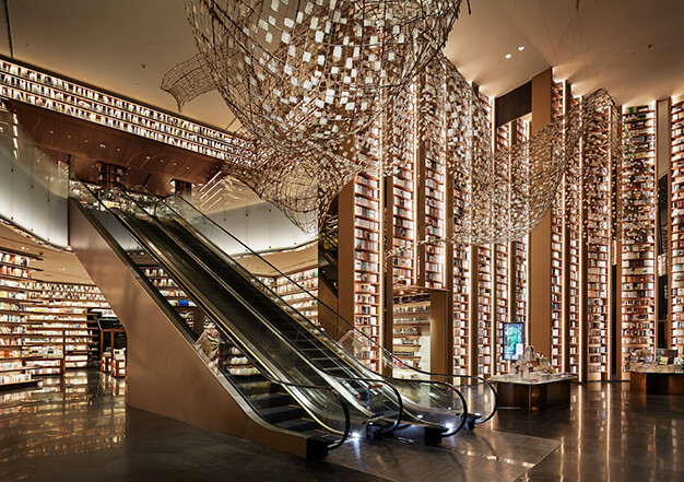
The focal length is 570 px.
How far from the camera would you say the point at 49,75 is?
13.2 m

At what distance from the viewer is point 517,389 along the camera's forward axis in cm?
935

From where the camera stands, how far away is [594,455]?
596 centimetres

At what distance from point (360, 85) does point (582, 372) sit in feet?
45.4

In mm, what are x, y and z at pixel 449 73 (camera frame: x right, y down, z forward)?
(891, -1385, 4669)

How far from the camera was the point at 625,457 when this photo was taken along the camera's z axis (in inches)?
230

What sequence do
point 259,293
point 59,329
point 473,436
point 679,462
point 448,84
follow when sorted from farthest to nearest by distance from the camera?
point 59,329
point 259,293
point 473,436
point 679,462
point 448,84

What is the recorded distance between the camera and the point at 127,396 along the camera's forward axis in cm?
835

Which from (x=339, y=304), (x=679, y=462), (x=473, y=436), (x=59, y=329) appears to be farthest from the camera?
(x=59, y=329)

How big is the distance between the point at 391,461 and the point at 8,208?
7.60 m

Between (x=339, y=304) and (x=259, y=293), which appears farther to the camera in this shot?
(x=339, y=304)

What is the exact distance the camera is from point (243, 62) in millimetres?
2512

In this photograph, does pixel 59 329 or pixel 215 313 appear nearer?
pixel 215 313

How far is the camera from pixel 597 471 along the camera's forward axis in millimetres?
5270

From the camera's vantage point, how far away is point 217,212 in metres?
14.8

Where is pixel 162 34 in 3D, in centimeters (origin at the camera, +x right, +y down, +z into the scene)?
(-364, -418, 1138)

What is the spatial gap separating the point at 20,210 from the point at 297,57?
892cm

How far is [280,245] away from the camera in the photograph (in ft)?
44.7

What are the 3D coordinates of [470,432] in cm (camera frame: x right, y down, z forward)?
(162, 241, 718)

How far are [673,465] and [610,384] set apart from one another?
31.7ft

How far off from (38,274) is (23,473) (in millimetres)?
14531

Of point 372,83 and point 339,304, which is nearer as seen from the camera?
point 372,83

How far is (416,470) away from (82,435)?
3.80m
